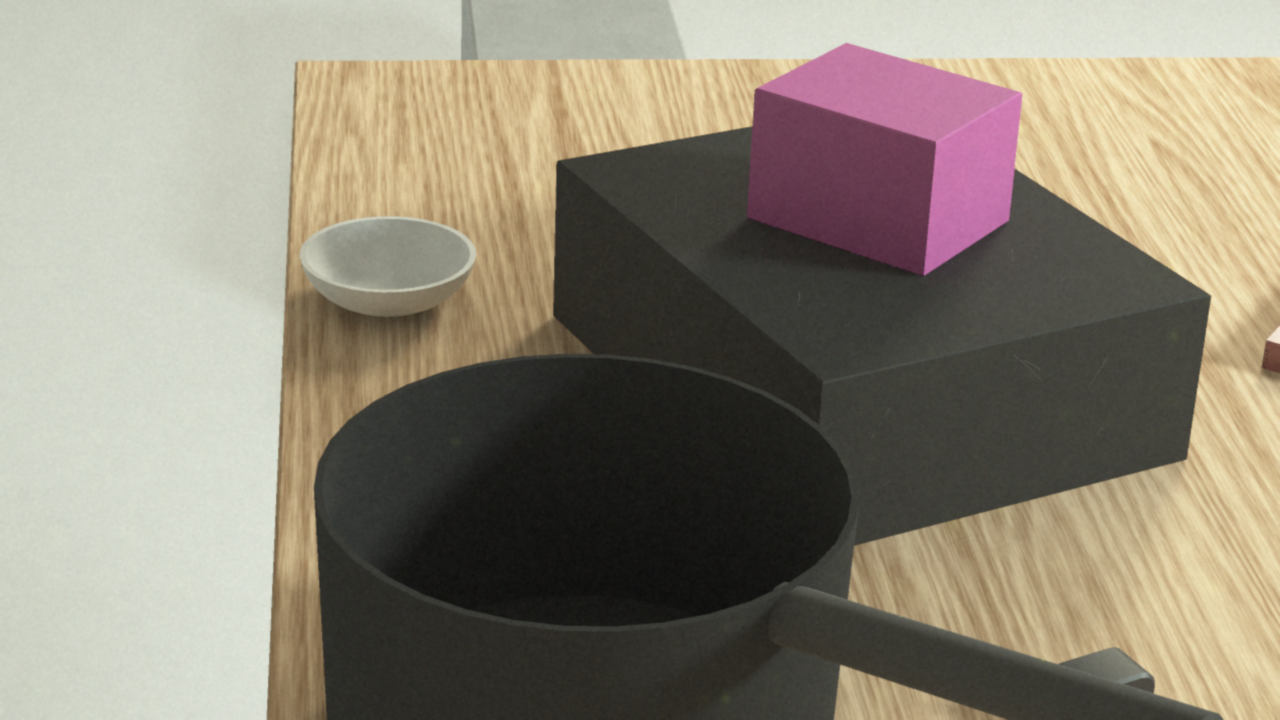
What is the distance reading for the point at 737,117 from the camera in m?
1.589

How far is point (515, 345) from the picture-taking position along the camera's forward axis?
4.327ft

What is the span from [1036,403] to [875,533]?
9.3 cm

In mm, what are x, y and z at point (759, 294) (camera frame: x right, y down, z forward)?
(53, -29, 1183)

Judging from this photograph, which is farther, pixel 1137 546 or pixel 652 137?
pixel 652 137

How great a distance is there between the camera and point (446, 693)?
91.7 centimetres

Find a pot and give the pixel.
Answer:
[623, 543]

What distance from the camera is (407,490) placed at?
105.4 centimetres

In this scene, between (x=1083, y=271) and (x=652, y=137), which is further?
(x=652, y=137)

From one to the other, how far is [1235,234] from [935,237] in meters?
0.328

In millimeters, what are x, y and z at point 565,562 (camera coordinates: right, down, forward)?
(-31, 84, 1105)

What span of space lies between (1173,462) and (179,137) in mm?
2575

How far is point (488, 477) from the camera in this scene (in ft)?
3.535

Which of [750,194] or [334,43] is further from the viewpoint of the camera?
[334,43]

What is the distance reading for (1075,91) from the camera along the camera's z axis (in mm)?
1644

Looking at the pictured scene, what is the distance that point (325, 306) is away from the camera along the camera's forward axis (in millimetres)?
1349

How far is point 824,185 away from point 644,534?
21.2 centimetres

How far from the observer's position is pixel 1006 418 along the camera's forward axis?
3.844 ft
